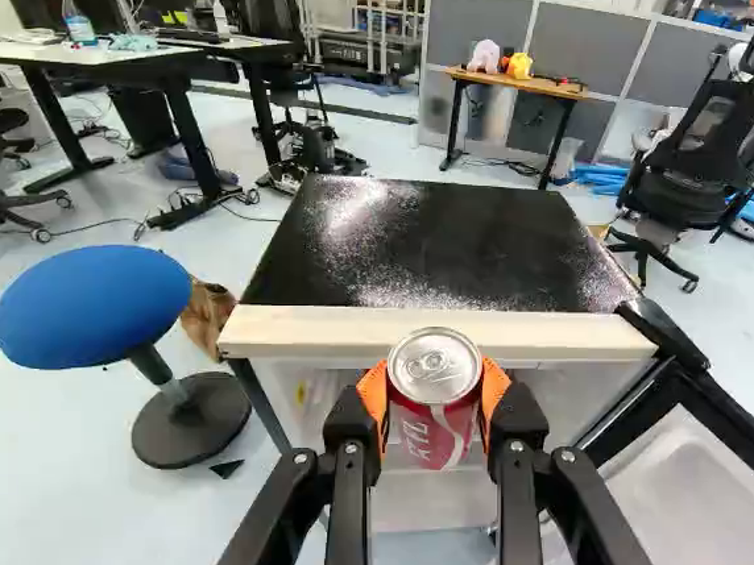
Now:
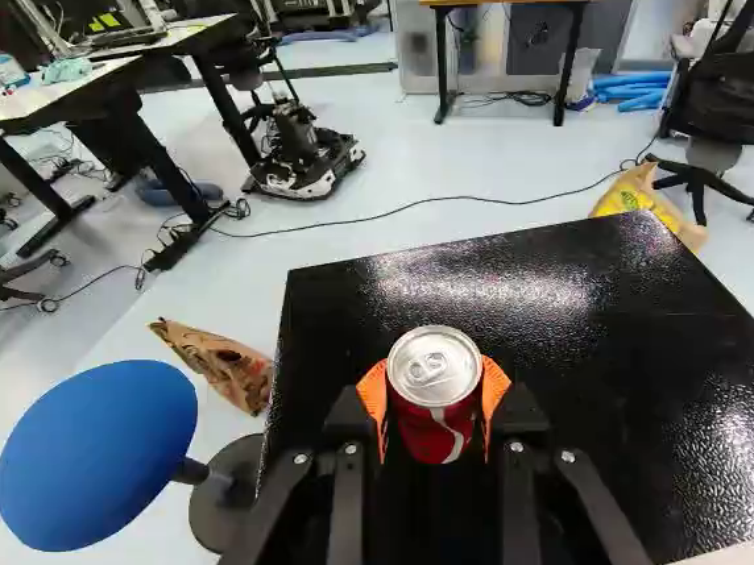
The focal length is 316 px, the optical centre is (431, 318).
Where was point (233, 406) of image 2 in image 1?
[200, 349]
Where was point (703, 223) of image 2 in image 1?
[643, 285]
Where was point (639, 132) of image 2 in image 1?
[605, 210]
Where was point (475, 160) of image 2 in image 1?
hidden
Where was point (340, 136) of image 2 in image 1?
[356, 159]
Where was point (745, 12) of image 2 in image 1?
[685, 120]
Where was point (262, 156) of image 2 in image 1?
[283, 159]
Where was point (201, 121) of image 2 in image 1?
[234, 122]
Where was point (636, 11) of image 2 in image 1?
[616, 117]
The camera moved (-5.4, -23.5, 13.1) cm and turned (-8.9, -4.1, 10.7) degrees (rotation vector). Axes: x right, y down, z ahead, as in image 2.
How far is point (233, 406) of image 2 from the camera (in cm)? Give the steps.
Match in image 1: (200, 349)
Lens distortion: small
Without the rotation = (200, 349) rotated by (8.9, 4.1, -10.7) degrees = (240, 338)
Disparity in y = 338 - 406 = -68 px
Pixels from centre = 338 - 318 = 20 px
Depth = (focal length * move down - pixels from centre * move ahead) / disparity = (316 * (-23.5) - 20 * 13.1) / (-68) = (-7426 - 262) / (-68) = -7688 / (-68) = 113.1 cm
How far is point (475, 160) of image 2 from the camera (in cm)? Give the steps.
Match in image 1: hidden, so can't triangulate
Estimated depth ≈ 205.8 cm
